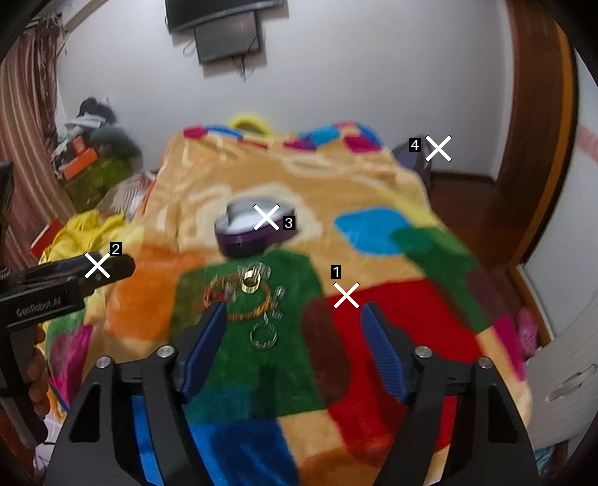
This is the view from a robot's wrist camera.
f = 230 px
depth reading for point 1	201 mm
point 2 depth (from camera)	124 mm
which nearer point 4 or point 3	Point 3
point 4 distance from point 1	1737 mm
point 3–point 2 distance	216 mm
